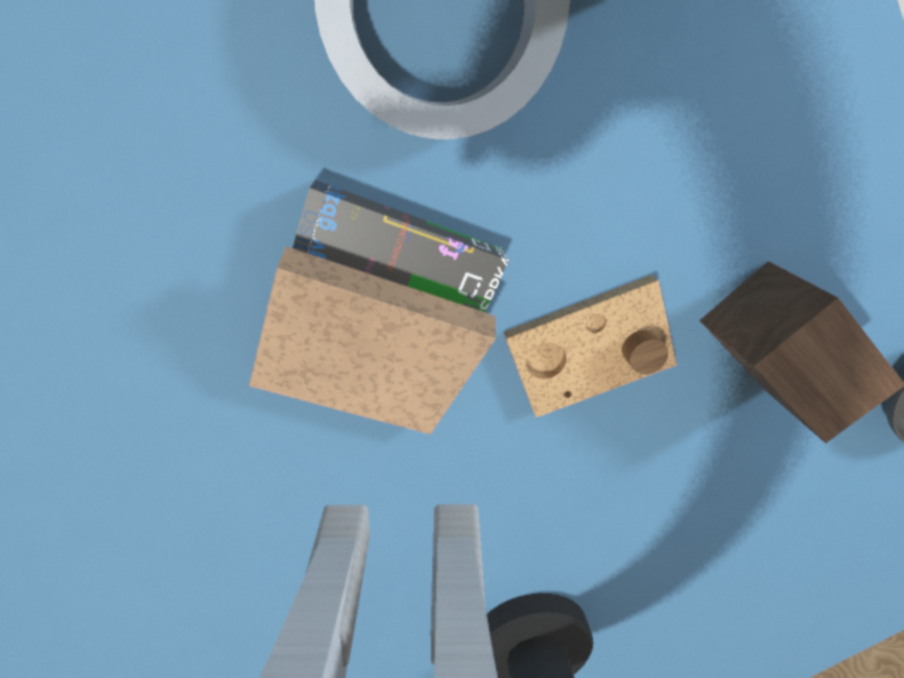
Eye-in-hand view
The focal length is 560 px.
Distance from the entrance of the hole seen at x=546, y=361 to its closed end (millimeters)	7 mm
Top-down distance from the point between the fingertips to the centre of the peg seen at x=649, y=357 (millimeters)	150 mm
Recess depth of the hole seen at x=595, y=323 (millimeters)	3 mm
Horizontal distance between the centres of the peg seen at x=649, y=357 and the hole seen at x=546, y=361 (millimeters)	55 mm
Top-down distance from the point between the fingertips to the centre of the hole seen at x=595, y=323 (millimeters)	118 mm
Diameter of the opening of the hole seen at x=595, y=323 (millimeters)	12 mm
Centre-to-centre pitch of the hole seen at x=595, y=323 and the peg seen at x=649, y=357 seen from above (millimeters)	33 mm
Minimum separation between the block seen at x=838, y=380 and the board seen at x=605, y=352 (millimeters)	21 mm
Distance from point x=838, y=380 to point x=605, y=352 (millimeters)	118 mm
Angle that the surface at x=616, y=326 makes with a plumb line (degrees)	90 deg
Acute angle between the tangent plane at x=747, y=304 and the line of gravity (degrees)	0 deg
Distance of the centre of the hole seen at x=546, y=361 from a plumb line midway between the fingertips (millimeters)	105 mm
